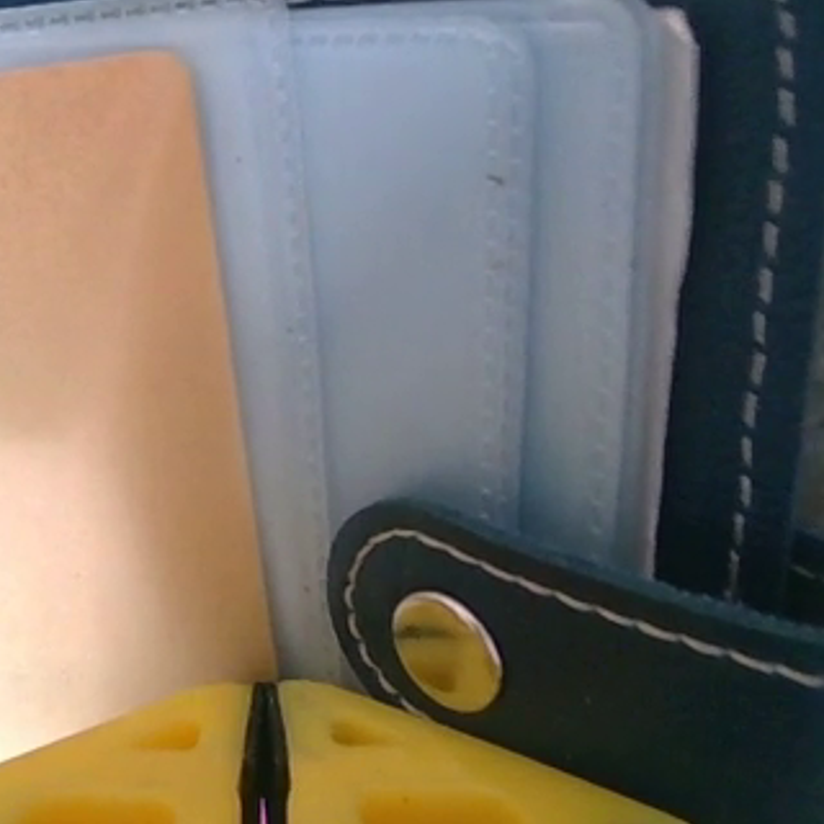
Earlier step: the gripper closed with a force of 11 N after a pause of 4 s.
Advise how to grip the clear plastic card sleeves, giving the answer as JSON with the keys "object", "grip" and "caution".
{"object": "clear plastic card sleeves", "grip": "pinch gently by an outer edge", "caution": "avoid bending or tearing the thin plastic"}

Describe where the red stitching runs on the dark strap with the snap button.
The stitching on the strap is whitish, not red, and it runs along the strap's edge.

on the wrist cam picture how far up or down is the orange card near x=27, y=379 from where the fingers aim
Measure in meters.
up 0.032

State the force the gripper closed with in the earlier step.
11 N

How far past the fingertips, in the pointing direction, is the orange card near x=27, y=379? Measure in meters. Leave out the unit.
0.009

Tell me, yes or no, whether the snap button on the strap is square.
No, the snap button is round.

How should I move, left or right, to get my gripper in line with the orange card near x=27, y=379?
left

